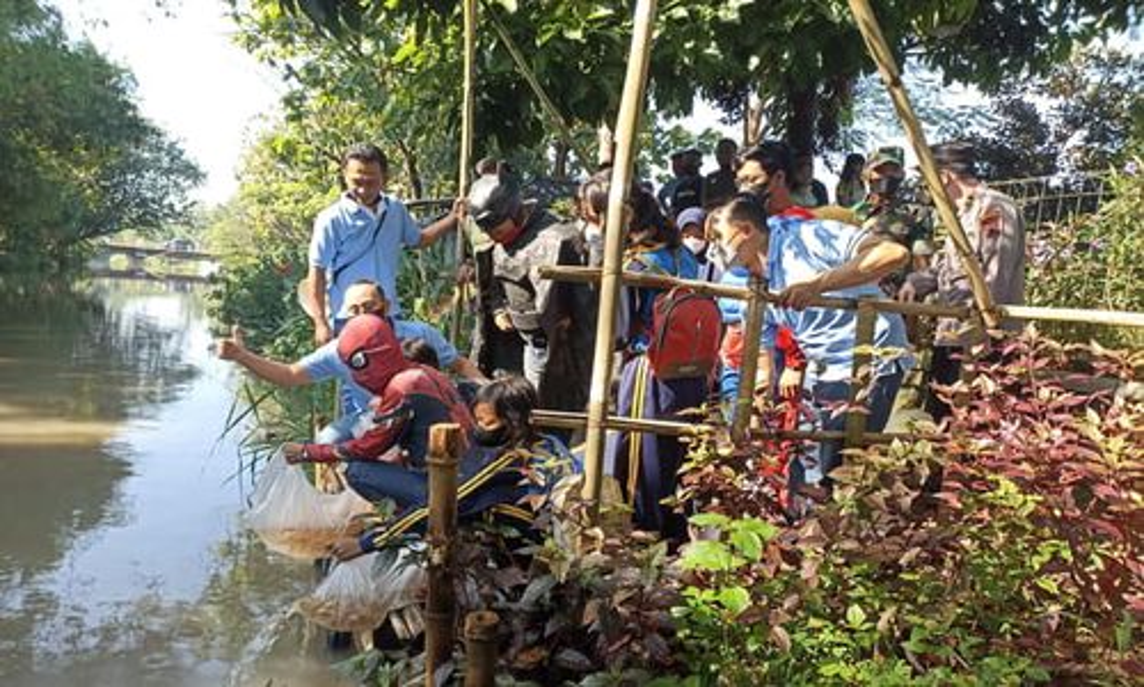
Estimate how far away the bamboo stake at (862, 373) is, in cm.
284.6
